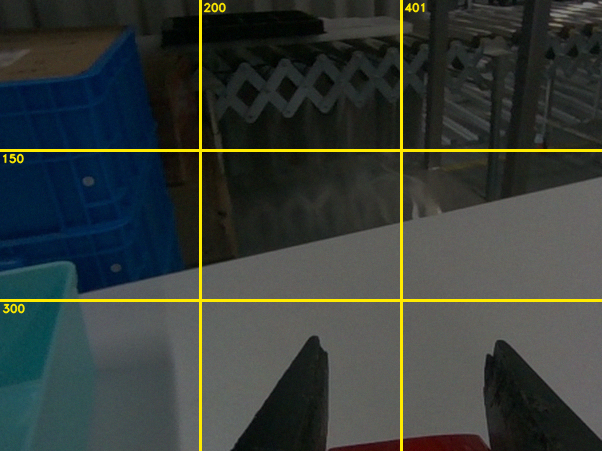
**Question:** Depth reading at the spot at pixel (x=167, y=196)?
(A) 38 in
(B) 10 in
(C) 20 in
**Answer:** A

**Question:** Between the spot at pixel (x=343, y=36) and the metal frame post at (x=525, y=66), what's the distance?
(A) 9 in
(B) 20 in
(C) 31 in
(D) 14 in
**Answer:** C

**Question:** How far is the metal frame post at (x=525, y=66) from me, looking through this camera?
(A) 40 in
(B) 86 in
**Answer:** A

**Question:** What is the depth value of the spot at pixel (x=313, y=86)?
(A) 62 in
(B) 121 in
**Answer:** A

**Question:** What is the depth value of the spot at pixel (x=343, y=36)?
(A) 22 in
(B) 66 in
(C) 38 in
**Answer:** B

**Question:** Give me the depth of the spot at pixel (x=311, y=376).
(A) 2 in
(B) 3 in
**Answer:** B

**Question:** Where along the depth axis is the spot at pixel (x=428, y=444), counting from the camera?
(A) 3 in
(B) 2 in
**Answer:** A

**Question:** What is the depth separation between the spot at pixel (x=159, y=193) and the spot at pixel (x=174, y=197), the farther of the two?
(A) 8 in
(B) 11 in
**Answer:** A

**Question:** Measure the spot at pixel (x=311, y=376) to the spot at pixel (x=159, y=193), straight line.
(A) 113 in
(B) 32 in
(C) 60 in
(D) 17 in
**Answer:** B

